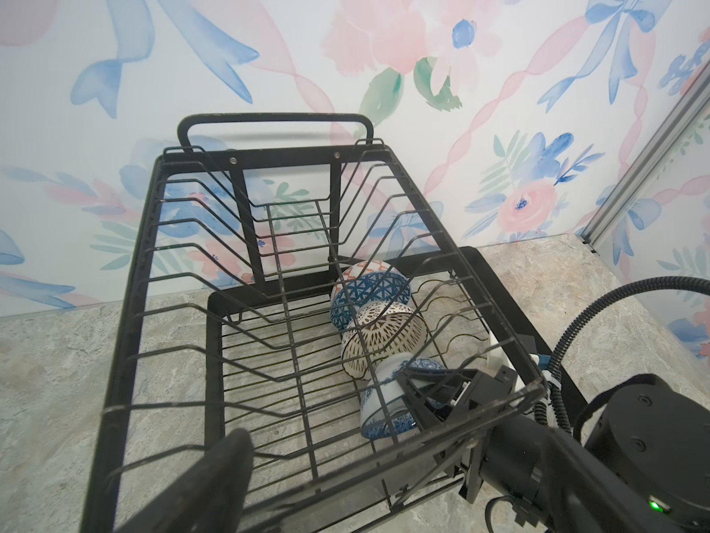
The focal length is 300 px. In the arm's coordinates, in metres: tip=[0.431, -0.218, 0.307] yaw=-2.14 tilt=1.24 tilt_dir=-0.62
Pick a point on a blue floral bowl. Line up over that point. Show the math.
Blue floral bowl: at (376, 285)
Going straight down, the gripper lands at: (377, 485)
Offset right in the picture ≈ 0.003 m
Offset up in the picture ≈ 0.219 m
Picture right, in the arm's axes = (cos(yaw), sin(yaw)) = (cos(-2.14), sin(-2.14)) = (-0.539, -0.842)
Picture up, in the arm's axes = (-sin(yaw), cos(yaw)) = (0.842, -0.539)
Move = offset right × picture right + offset up × picture up = 0.003 × (-0.539, -0.842) + 0.219 × (0.842, -0.539) = (0.183, -0.121) m
Goal = tip + move = (0.431, -0.218) + (0.183, -0.121) = (0.614, -0.339) m
Distance to move = √(0.183² + (-0.121)²) = 0.219 m
Lined up before the move (within 0.02 m)? 0.219 ≥ 0.02, so no
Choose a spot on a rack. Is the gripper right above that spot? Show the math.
Rack: at (261, 308)
Going straight down, the gripper lands at: (377, 485)
Offset right in the picture ≈ -0.160 m
Offset up in the picture ≈ 0.249 m
Picture right, in the arm's axes = (cos(yaw), sin(yaw)) = (cos(-2.14), sin(-2.14)) = (-0.539, -0.842)
Picture up, in the arm's axes = (-sin(yaw), cos(yaw)) = (0.842, -0.539)
Move = offset right × picture right + offset up × picture up = -0.160 × (-0.539, -0.842) + 0.249 × (0.842, -0.539) = (0.296, 0.001) m
Goal = tip + move = (0.431, -0.218) + (0.296, 0.001) = (0.727, -0.217) m
Distance to move = √(0.296² + 0.001²) = 0.296 m
Lined up (within 0.02 m)? 0.296 ≥ 0.02, so no
